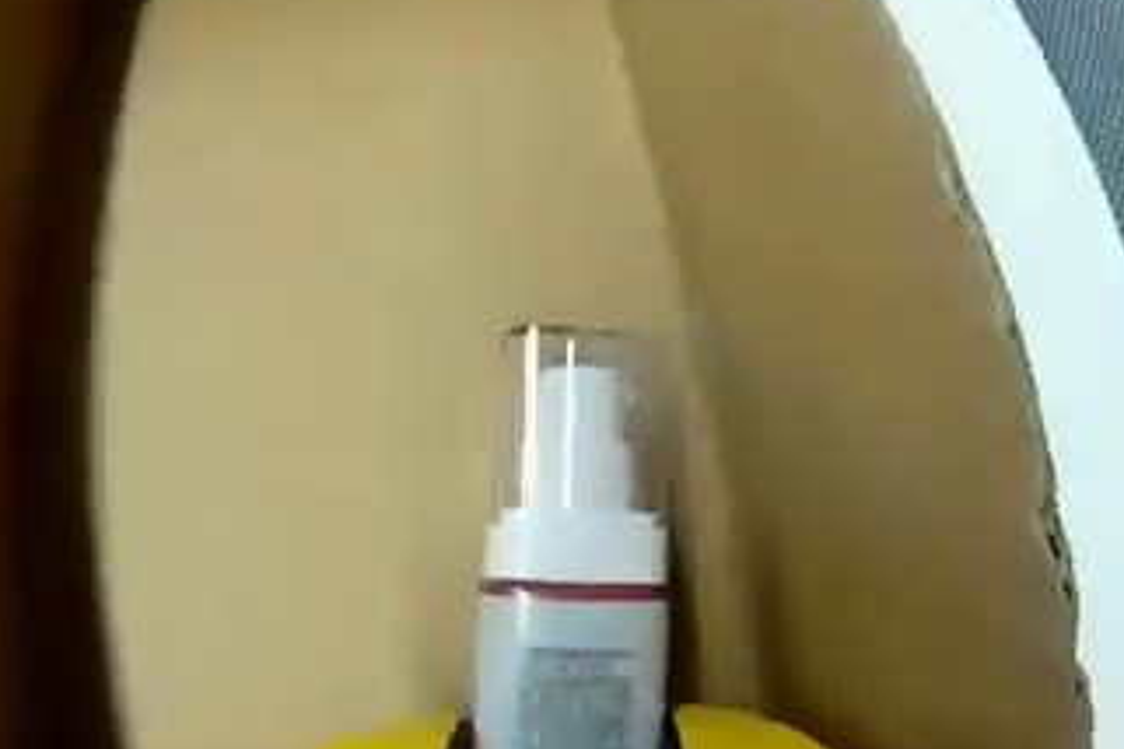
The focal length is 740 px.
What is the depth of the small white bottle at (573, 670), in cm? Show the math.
Real size ≈ 2.7 cm
Endpoints: (477, 670), (663, 670)
Apparent size = 663 - 477 = 186 px
Depth = focal length * real size / apparent size = 740 * 2.7 / 186 = 10.7 cm
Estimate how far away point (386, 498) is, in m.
0.131
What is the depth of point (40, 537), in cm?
12.2
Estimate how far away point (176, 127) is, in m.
0.149
